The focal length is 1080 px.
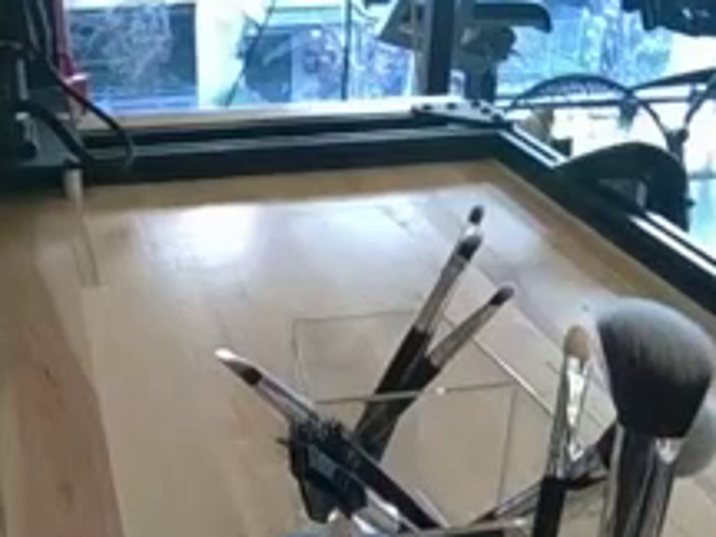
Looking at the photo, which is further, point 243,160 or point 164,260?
point 243,160

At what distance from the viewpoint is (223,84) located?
3.58m

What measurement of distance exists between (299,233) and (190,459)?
264mm

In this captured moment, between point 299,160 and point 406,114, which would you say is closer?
point 299,160

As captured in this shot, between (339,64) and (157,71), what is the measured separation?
0.60 meters

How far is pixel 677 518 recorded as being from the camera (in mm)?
411

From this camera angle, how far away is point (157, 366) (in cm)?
50.1

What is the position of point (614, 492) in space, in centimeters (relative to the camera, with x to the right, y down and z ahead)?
(5.5, 4.9, 23.7)

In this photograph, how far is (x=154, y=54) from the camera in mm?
3534

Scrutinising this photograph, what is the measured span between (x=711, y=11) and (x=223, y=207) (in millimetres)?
3269

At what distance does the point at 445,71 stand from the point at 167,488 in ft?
8.48

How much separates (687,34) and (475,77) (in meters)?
0.75

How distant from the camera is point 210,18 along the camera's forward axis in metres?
3.51

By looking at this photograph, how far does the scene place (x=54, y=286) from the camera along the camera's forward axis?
0.58 metres

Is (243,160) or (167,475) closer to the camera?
(167,475)

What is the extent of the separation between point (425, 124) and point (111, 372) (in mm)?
432

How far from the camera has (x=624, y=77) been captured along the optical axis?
3754mm

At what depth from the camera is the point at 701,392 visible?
0.23 m

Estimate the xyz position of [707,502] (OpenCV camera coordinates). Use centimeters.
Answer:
(13.3, 9.0, 42.2)

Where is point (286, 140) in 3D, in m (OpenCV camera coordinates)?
(-0.054, -0.091, 0.798)

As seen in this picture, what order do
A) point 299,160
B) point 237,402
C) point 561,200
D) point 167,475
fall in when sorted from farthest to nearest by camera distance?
point 299,160, point 561,200, point 237,402, point 167,475

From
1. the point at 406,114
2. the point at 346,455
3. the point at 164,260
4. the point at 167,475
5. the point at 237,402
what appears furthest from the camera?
the point at 406,114

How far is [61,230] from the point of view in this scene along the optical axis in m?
0.66
